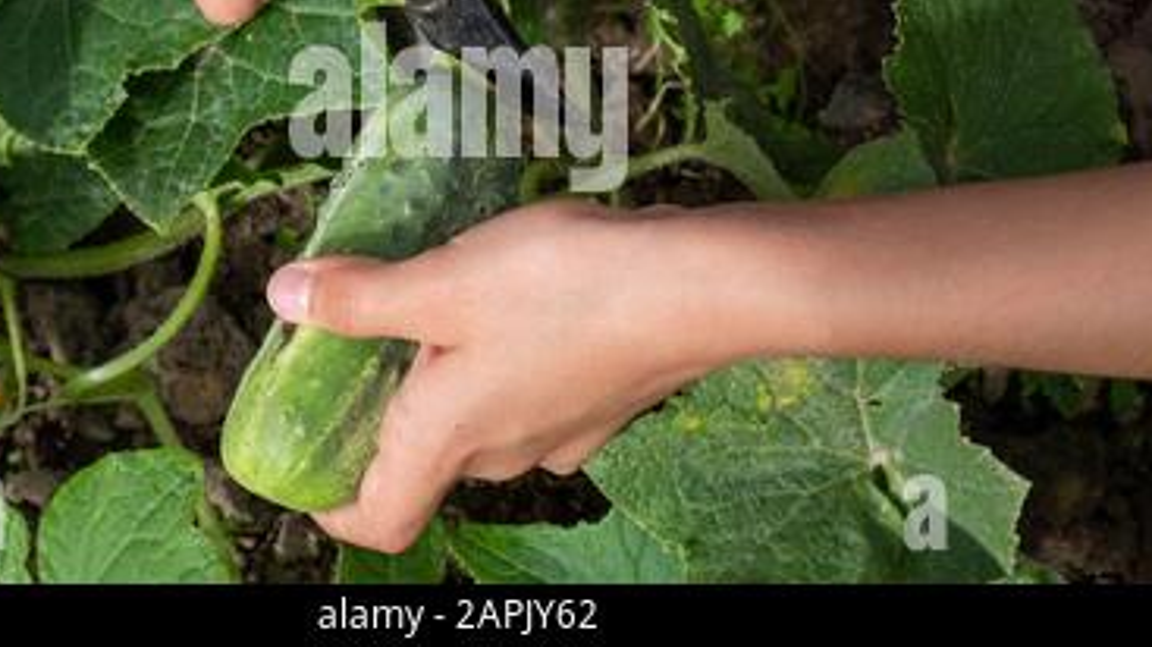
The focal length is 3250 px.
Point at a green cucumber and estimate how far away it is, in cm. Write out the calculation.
Location: (340, 375)
Edges: (271, 500), (422, 92)
Span in pixels = sqrt((422 - 271)**2 + (500 - 92)**2) = 435 px
True span ~ 12.8 cm
Distance = focal length * true span / span in pixels = 3250 * 12.8 / 435 = 95.6 cm
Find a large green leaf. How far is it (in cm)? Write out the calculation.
Location: (814, 475)
Edges: (597, 460), (1024, 494)
Span in pixels = sqrt((1024 - 597)**2 + (494 - 460)**2) = 428 px
True span ~ 13.0 cm
Distance = focal length * true span / span in pixels = 3250 * 13.0 / 428 = 98.7 cm
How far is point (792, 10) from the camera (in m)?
1.21
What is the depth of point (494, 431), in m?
0.92
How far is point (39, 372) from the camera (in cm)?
115.7
